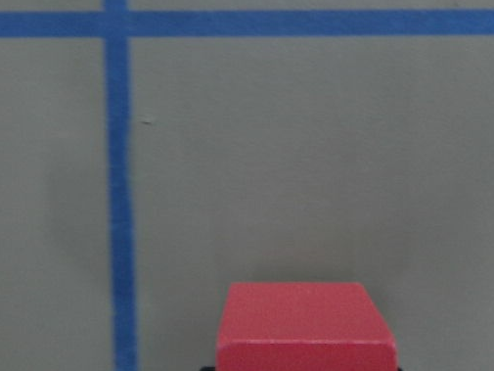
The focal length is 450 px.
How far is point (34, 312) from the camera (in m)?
0.187
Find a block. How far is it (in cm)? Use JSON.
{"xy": [285, 331], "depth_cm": 13.1}
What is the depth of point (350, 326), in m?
0.135
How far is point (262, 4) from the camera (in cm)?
17.9
